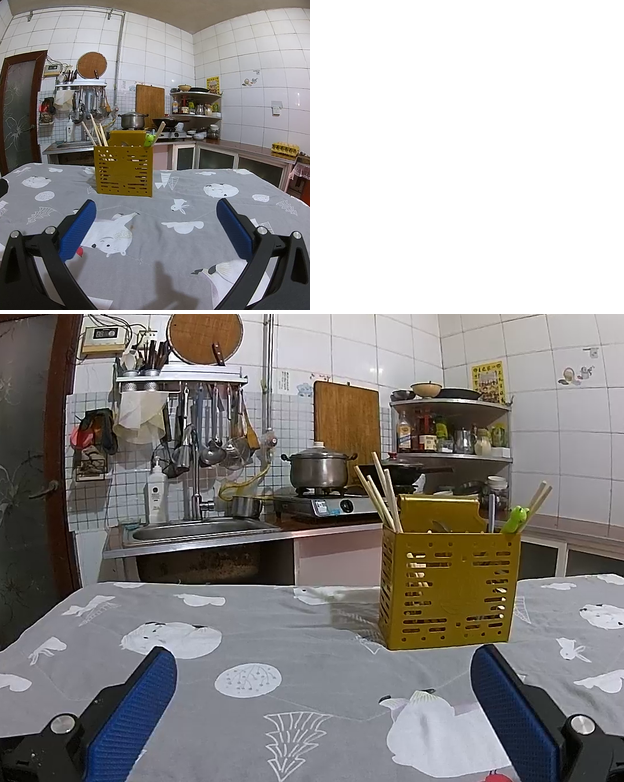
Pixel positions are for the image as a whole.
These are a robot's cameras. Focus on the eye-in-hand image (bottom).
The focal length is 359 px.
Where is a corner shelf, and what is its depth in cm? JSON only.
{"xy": [450, 424], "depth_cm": 206.5}
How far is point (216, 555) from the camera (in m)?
1.143
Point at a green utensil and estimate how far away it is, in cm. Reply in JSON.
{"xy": [516, 519], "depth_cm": 34.9}
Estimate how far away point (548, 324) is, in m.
1.486
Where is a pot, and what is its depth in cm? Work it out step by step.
Position in the image: (319, 470)
Opposite edges: (289, 470), (348, 462)
Apparent span = sqrt((348 - 289)**2 + (470 - 462)**2) = 60 px
True span ~ 24.8 cm
Depth = focal length * true span / apparent span = 359 * 24.8 / 60 = 148.4 cm
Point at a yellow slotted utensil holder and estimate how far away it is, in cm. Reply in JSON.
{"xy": [450, 589], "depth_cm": 36.9}
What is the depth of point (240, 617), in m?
0.455
